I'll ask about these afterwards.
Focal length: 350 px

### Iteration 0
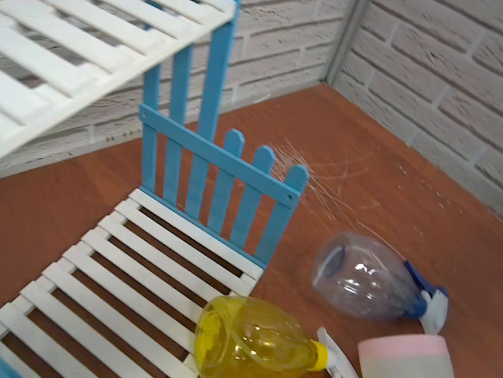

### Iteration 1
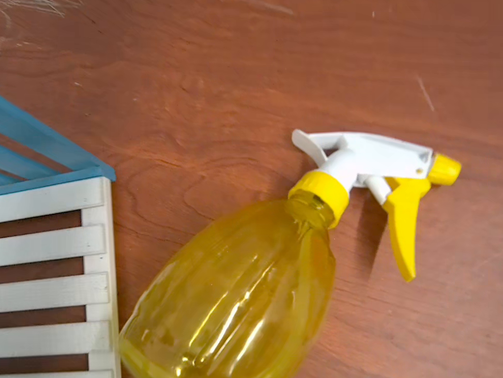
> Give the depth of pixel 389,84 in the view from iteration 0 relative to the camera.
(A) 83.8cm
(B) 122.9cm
(A)
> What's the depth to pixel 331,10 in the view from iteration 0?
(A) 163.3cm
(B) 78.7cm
(B)

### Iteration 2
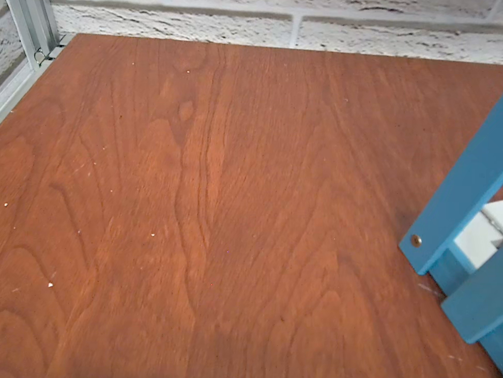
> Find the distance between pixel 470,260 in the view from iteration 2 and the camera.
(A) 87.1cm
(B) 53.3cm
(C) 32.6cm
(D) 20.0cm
(D)
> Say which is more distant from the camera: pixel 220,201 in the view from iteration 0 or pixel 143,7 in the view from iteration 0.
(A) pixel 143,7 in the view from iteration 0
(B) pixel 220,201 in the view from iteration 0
(B)
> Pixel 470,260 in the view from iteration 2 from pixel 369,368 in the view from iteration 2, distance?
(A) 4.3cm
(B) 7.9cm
(B)
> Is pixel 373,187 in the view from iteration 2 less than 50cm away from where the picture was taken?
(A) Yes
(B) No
(A)
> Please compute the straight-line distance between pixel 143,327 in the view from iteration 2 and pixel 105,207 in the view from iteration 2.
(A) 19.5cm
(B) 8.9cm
(B)
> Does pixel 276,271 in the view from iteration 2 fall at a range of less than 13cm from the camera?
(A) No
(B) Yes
(A)
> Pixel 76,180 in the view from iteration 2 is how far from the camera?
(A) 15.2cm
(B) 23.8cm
(B)
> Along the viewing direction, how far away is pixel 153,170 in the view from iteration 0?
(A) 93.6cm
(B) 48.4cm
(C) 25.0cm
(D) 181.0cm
(B)
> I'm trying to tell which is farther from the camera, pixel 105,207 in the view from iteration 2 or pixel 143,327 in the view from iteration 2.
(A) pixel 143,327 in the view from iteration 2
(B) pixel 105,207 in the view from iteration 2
(B)
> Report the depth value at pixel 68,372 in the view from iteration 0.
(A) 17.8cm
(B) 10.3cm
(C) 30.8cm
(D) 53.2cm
(C)
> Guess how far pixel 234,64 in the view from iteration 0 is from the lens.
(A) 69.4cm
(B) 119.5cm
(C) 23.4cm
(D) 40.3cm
(A)
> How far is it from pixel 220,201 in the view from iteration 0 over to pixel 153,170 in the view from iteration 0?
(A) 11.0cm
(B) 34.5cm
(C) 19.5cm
(A)
